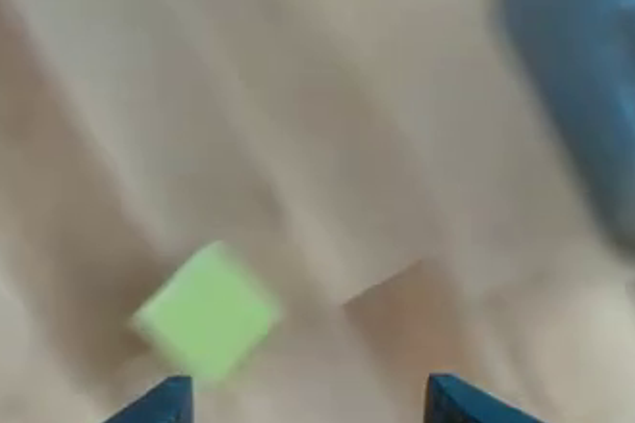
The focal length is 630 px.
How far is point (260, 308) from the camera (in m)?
0.180
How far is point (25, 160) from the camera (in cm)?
20.0
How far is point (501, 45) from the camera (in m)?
0.207
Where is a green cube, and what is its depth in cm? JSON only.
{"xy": [208, 312], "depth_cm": 17.9}
